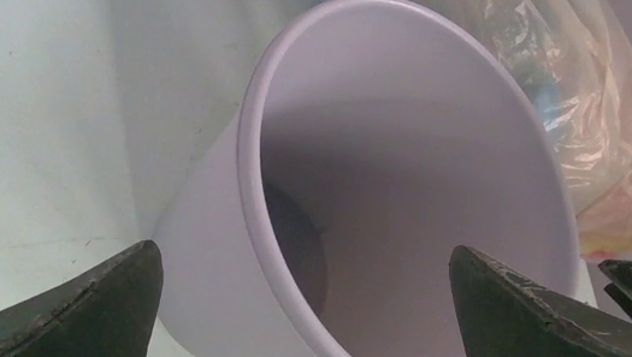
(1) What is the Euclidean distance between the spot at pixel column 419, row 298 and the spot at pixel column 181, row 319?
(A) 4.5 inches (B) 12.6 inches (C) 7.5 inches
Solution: (C) 7.5 inches
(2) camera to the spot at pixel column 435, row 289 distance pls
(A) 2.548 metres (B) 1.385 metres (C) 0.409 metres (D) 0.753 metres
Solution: (C) 0.409 metres
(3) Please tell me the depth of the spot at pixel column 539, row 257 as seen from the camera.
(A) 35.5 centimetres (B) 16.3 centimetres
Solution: (A) 35.5 centimetres
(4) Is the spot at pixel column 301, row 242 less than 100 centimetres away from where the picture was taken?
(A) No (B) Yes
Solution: (B) Yes
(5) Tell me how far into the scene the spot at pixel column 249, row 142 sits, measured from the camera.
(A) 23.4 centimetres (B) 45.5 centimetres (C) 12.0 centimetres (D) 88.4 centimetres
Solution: (A) 23.4 centimetres
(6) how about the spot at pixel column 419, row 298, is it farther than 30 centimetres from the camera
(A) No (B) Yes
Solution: (B) Yes
